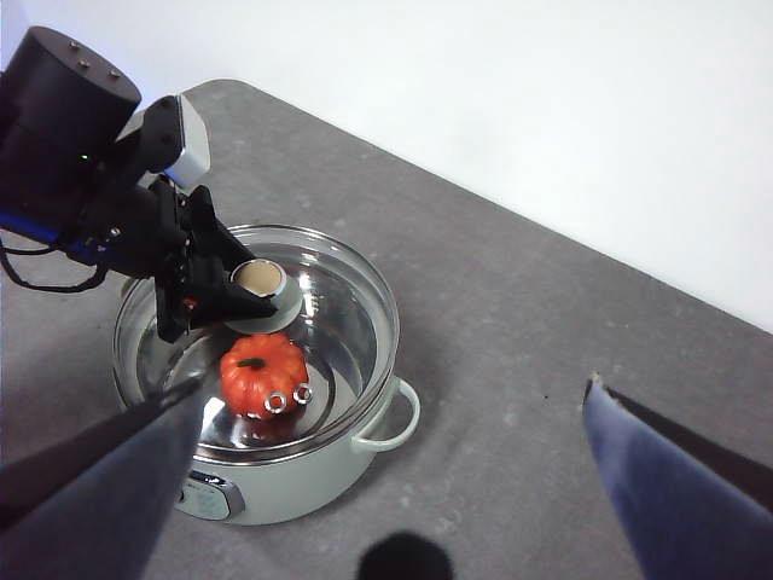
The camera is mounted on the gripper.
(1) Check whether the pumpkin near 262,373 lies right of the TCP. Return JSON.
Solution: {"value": false}
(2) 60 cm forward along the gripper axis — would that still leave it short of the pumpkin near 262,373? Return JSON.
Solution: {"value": false}
